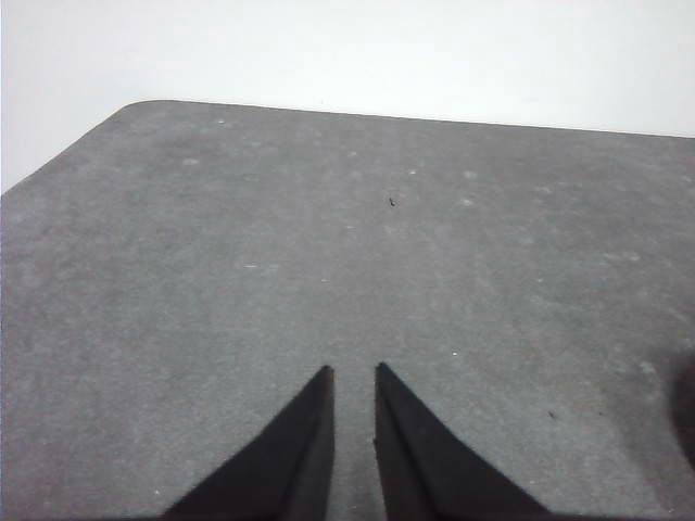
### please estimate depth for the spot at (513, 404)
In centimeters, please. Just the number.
27.6

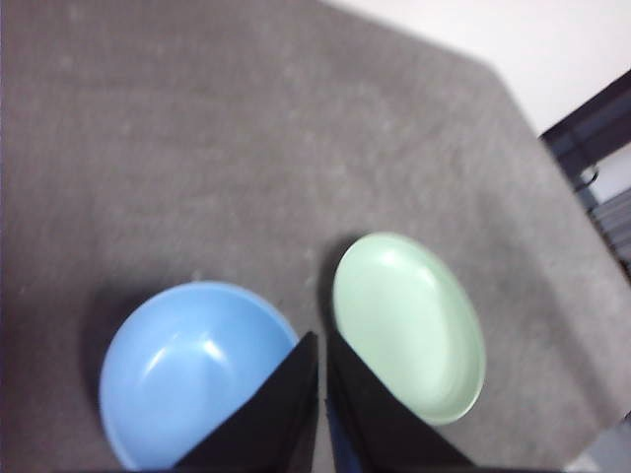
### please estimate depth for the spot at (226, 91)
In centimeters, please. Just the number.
51.1

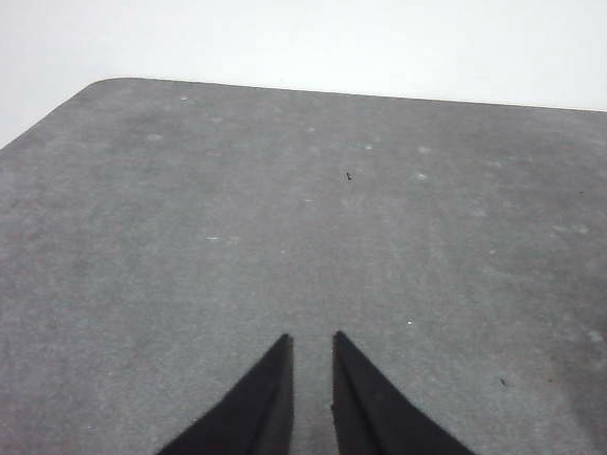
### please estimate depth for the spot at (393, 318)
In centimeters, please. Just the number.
30.7

